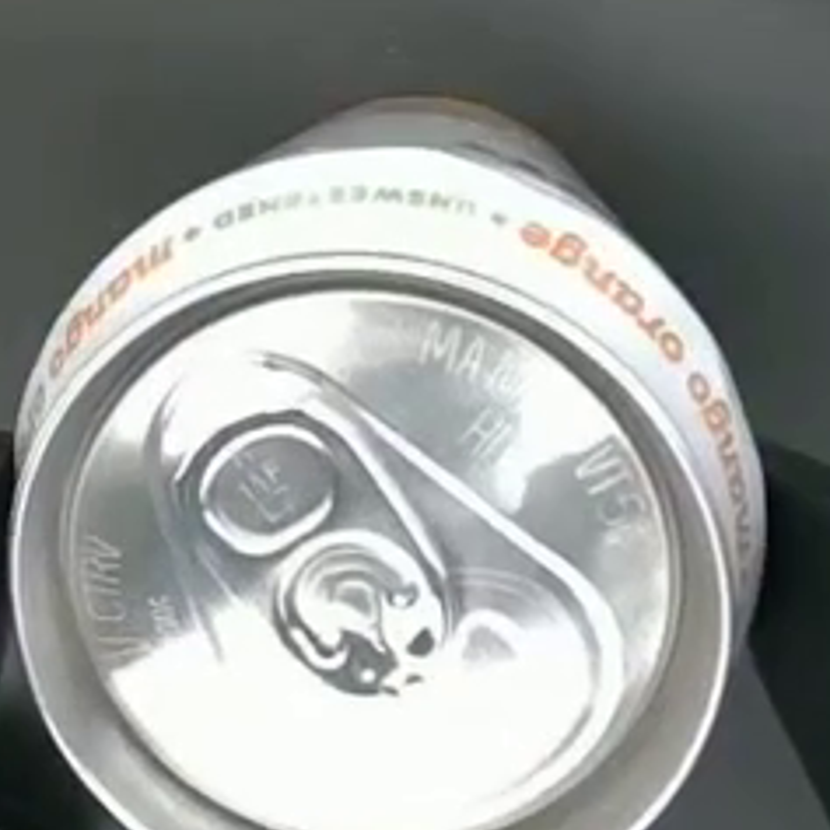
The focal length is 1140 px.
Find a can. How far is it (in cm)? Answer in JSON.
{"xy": [386, 527], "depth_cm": 9.0}
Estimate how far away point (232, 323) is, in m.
0.089
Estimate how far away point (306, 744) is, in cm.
9.6
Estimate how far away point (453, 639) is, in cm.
9.2
